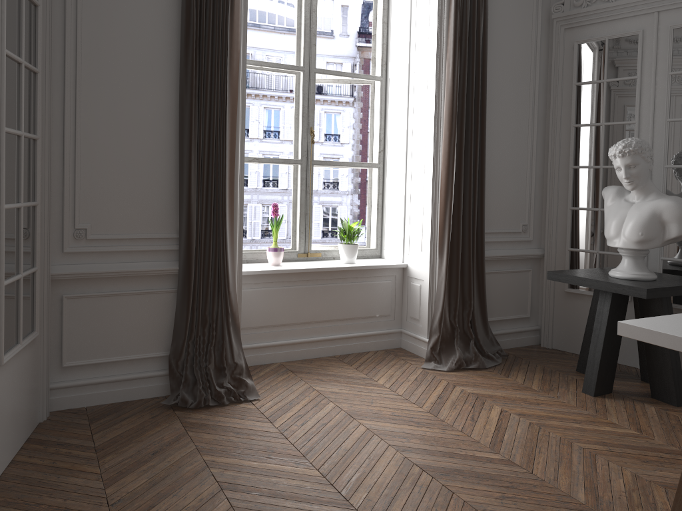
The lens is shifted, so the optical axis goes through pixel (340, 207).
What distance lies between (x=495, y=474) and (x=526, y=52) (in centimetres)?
340

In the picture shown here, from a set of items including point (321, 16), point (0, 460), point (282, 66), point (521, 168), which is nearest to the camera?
point (0, 460)

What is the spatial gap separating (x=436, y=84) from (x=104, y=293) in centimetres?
273

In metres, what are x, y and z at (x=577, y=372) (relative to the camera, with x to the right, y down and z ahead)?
(1.71, 1.19, 4.24)

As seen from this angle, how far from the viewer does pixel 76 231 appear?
10.9 feet

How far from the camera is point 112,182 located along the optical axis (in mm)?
3410

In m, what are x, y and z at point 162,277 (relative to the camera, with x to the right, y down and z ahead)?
(-1.08, 0.42, 3.56)

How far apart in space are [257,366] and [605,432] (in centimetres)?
226

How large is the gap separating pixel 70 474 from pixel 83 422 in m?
0.59

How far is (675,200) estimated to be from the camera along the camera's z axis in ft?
12.0

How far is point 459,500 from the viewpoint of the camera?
96.7 inches

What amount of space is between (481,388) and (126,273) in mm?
2355

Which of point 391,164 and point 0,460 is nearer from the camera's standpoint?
point 0,460

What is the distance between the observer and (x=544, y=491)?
2552mm

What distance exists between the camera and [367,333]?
464 centimetres

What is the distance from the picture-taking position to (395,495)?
2.48 metres

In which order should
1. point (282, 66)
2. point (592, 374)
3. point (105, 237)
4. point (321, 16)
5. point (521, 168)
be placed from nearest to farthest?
point (105, 237)
point (592, 374)
point (282, 66)
point (521, 168)
point (321, 16)

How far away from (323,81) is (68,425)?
3297 millimetres

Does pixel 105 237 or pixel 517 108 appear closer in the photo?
pixel 105 237

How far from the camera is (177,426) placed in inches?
123

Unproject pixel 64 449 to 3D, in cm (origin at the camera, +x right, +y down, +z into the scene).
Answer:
(-133, 116, 283)

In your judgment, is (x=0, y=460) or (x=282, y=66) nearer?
(x=0, y=460)

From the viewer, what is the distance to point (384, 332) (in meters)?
4.71
